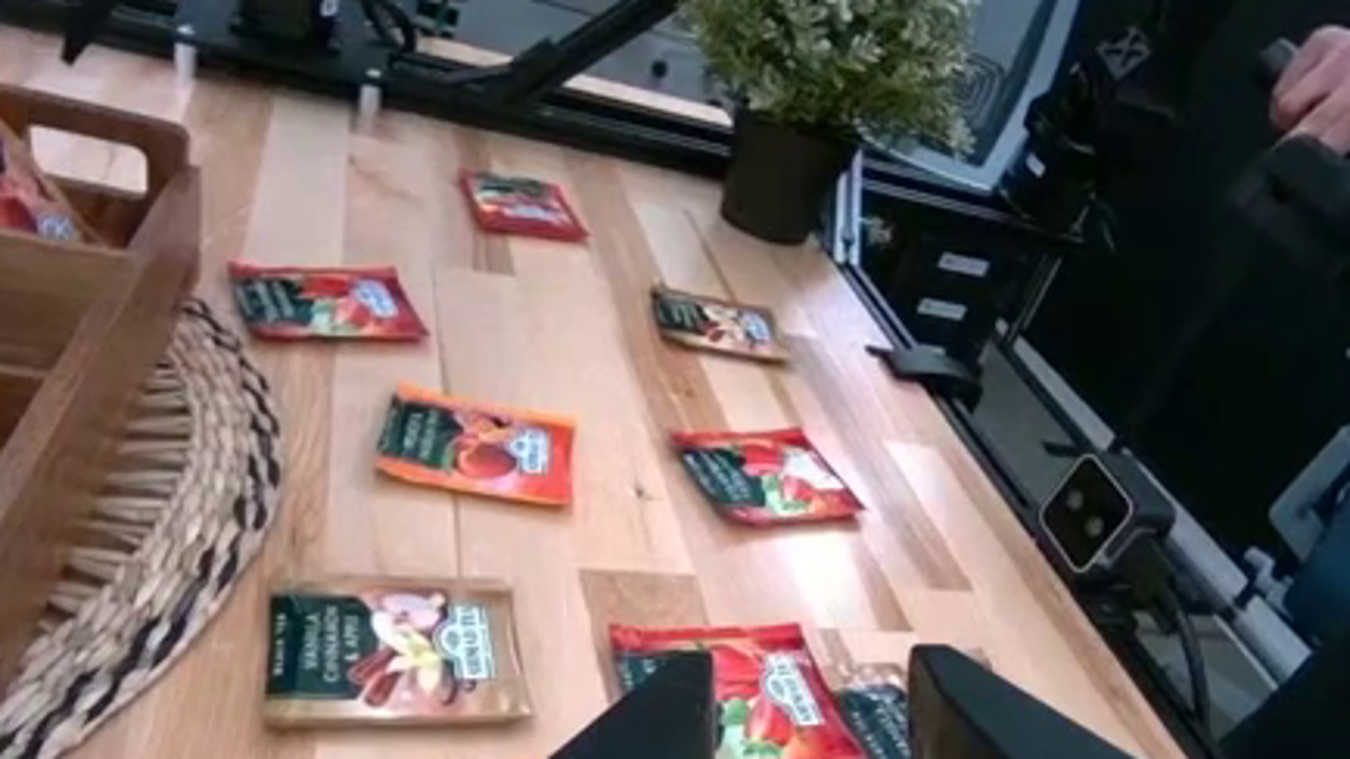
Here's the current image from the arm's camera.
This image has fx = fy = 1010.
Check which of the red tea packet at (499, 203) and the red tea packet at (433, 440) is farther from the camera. For the red tea packet at (499, 203) versus the red tea packet at (433, 440), the deeper object is the red tea packet at (499, 203).
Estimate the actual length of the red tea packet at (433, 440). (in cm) At its longest, the red tea packet at (433, 440) measures roughly 7.3 cm.
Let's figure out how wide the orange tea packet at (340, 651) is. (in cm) For the orange tea packet at (340, 651), the width is 7.2 cm.
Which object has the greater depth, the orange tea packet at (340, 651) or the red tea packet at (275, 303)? For the orange tea packet at (340, 651) versus the red tea packet at (275, 303), the deeper object is the red tea packet.
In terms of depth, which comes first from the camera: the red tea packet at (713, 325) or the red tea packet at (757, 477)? Of the red tea packet at (713, 325) and the red tea packet at (757, 477), the camera is closer to the red tea packet at (757, 477).
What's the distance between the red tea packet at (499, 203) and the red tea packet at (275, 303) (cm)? Between the red tea packet at (499, 203) and the red tea packet at (275, 303), the distance is 18.8 cm.
